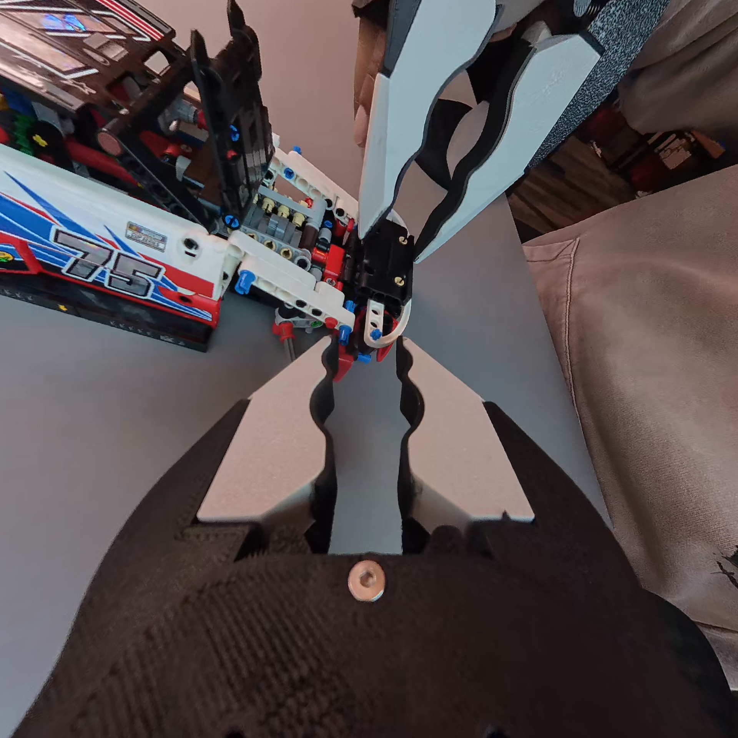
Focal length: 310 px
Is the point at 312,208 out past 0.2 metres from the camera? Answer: no
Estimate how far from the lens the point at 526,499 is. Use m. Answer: 0.067
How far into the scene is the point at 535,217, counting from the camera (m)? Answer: 2.263
